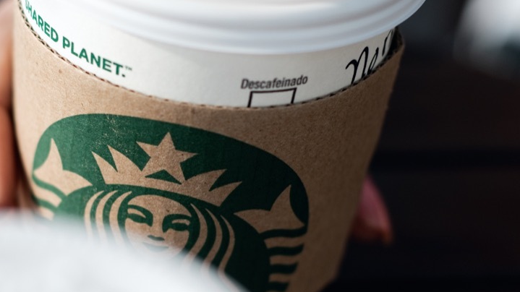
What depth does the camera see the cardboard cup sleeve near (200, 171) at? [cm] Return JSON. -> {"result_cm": 28.4}
